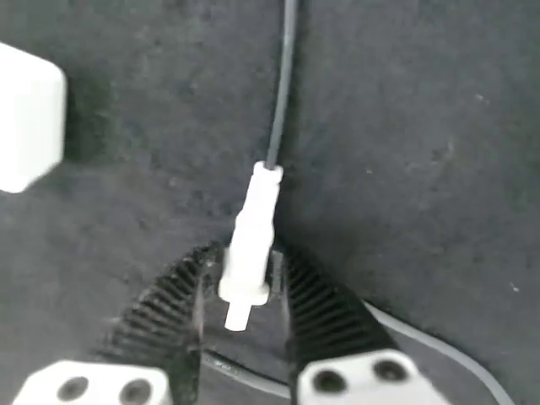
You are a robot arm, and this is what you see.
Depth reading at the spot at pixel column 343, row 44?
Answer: The camera is 89 millimeters from the spot at pixel column 343, row 44.
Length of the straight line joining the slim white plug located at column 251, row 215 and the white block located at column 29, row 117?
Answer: roughly 60 millimeters
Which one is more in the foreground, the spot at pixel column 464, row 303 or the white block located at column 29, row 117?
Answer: The white block located at column 29, row 117 is nearer the lens.
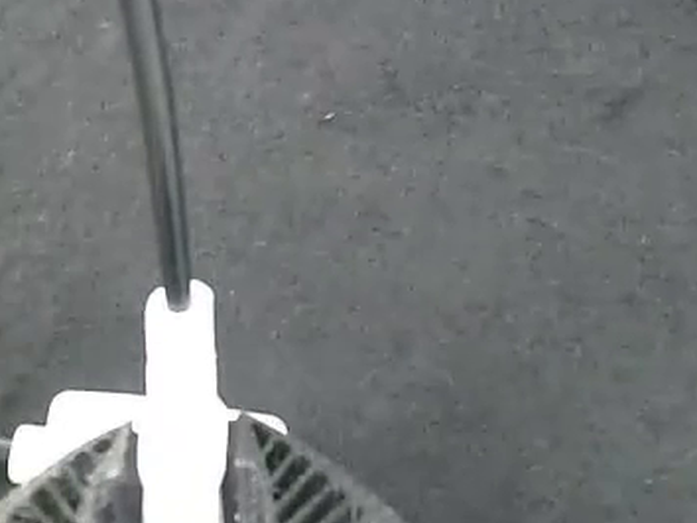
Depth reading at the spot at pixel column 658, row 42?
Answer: The camera is 235 millimeters from the spot at pixel column 658, row 42.
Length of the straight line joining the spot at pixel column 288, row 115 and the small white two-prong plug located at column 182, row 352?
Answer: roughly 114 millimeters
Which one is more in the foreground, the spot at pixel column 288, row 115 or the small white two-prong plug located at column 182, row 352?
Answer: The small white two-prong plug located at column 182, row 352 is nearer the lens.
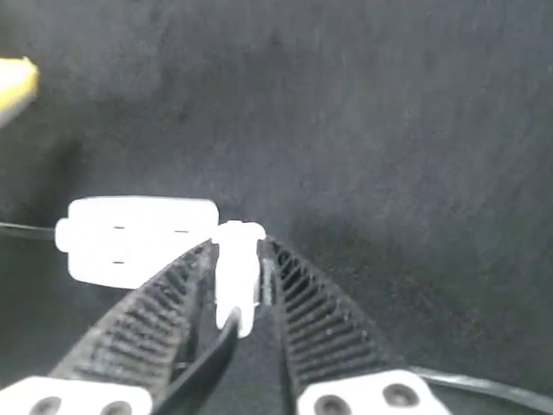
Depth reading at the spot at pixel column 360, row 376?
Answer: The camera is 83 millimeters from the spot at pixel column 360, row 376.
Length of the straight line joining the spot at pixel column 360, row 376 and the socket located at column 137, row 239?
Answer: roughly 89 millimeters
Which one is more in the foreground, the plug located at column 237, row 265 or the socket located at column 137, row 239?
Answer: The plug is nearer the lens.
